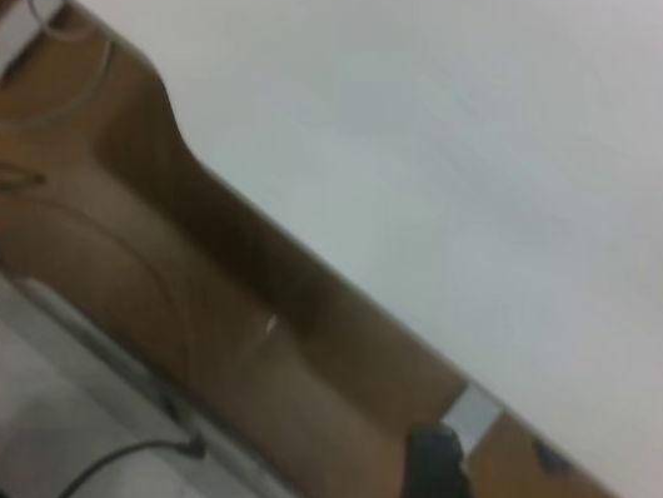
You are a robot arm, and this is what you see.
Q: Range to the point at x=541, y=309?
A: About 35.1 cm.
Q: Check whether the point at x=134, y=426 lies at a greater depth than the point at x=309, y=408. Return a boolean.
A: False
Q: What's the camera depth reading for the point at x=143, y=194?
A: About 124.9 cm.
